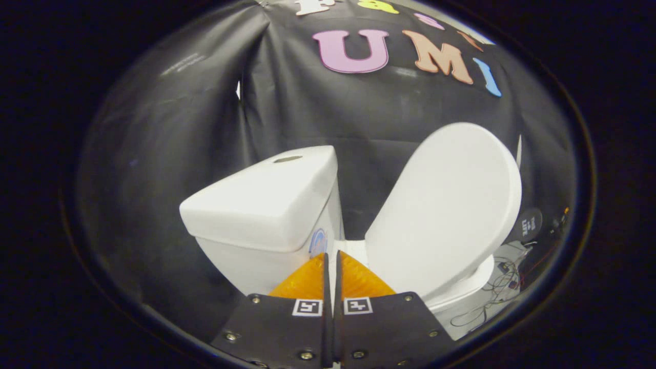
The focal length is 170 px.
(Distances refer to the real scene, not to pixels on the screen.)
Determine the distance from point column 286, row 285 to point column 432, row 116. 764 millimeters
Estimate depth: point column 292, row 281. 94 millimeters
Find the distance between point column 432, row 116 and the camera. 541 millimeters
what depth is point column 218, row 110 at 444 millimeters
What's the z-distance of point column 367, row 110 from the camera? 571 millimeters
Estimate depth: point column 217, row 140. 490 millimeters
